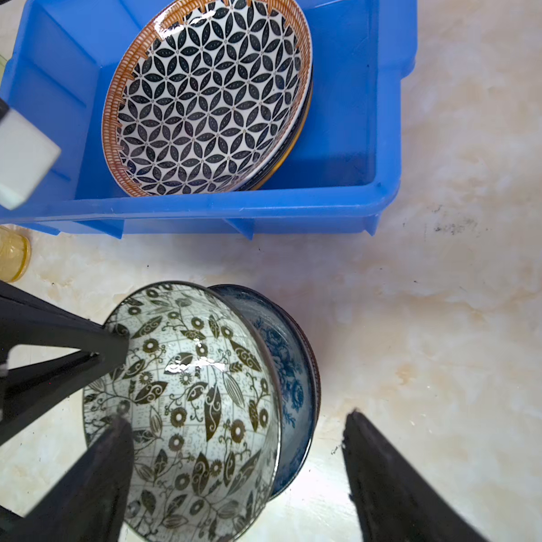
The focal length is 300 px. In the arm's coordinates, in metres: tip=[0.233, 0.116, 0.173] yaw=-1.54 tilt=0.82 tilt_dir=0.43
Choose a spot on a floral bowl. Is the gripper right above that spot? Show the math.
Floral bowl: at (193, 388)
Spot straight below the gripper: (292, 393)
Gap right in the image ≈ -0.061 m
Gap up in the image ≈ 0.001 m
Image right, in the arm's axes = (cos(yaw), sin(yaw)) = (cos(-1.54), sin(-1.54)) = (0.031, -1.000)
Image up, in the arm's axes = (-sin(yaw), cos(yaw)) = (1.000, 0.031)
Move = gap right · image right + gap up · image up = -0.061 · (0.031, -1.000) + 0.001 · (1.000, 0.031) = (-0.001, 0.061) m
Goal = tip + move = (0.233, 0.116) + (-0.001, 0.061) = (0.232, 0.177) m
Distance to move = √((-0.001)² + 0.061²) = 0.061 m
Lined up (within 0.02 m)? 0.061 ≥ 0.02, so no
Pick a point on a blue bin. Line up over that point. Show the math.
Blue bin: at (329, 193)
Spot straight below the gripper: (292, 393)
Gap right in the image ≈ 0.030 m
Gap up in the image ≈ 0.098 m
Image right, in the arm's axes = (cos(yaw), sin(yaw)) = (cos(-1.54), sin(-1.54)) = (0.031, -1.000)
Image up, in the arm's axes = (-sin(yaw), cos(yaw)) = (1.000, 0.031)
Move = gap right · image right + gap up · image up = 0.030 · (0.031, -1.000) + 0.098 · (1.000, 0.031) = (0.099, -0.027) m
Goal = tip + move = (0.233, 0.116) + (0.099, -0.027) = (0.332, 0.089) m
Distance to move = √(0.099² + (-0.027)²) = 0.103 m
Lined up before the move (within 0.02 m)? 0.103 ≥ 0.02, so no
